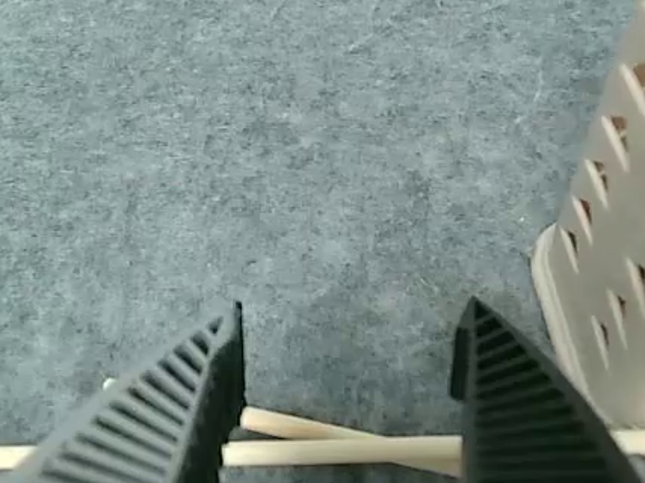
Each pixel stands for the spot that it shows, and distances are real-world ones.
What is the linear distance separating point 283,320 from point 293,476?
0.039 metres

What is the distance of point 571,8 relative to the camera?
0.238 m

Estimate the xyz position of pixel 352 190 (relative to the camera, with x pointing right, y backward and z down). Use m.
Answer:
(0.009, -0.205, -0.015)

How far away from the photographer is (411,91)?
220mm

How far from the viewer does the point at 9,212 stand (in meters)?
0.194

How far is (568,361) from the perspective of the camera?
17.0 centimetres

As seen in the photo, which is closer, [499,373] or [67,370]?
[499,373]

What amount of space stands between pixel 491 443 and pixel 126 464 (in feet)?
0.154

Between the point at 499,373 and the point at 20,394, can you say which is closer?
the point at 499,373

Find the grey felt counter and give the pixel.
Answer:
[135,65]

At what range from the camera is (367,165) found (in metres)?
0.208

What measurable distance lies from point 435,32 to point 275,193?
8.1 centimetres

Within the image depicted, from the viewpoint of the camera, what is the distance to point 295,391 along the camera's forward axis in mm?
184

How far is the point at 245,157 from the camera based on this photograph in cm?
20.6

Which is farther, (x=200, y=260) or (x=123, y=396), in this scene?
(x=200, y=260)

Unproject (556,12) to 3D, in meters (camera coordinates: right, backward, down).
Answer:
(0.081, -0.237, -0.079)

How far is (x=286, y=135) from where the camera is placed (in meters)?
0.210
